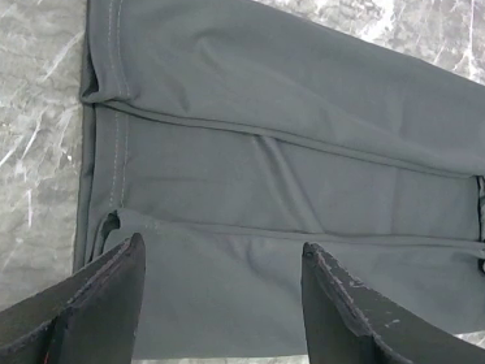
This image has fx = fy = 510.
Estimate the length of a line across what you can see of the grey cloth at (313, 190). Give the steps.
Actual span ~ 24.5 cm
Edge pixels: (263, 355), (359, 40)
Span in the image = sqrt((359 - 263)**2 + (355 - 40)**2) = 329 px
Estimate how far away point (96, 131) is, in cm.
28.7
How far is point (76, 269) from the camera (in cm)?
28.7
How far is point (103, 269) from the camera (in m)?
0.117
